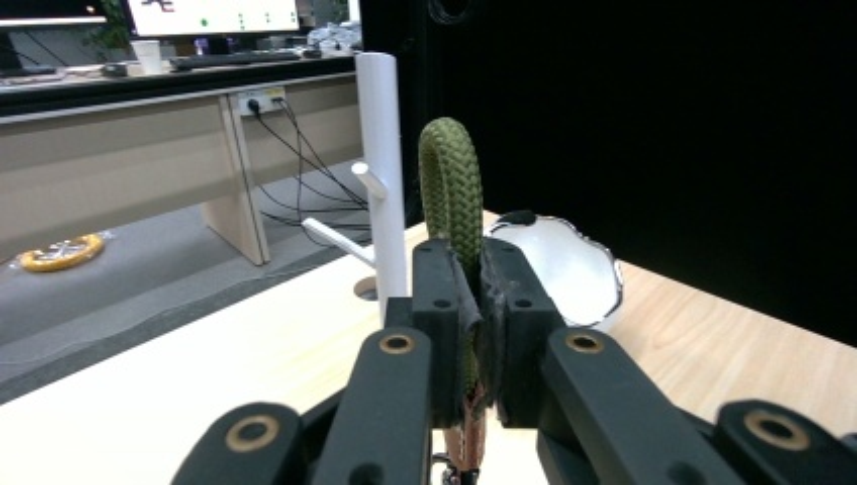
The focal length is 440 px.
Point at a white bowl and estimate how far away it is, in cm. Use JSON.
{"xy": [564, 267], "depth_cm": 40.4}
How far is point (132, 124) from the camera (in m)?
1.272
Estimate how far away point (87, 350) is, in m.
1.325
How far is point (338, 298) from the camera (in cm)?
47.8
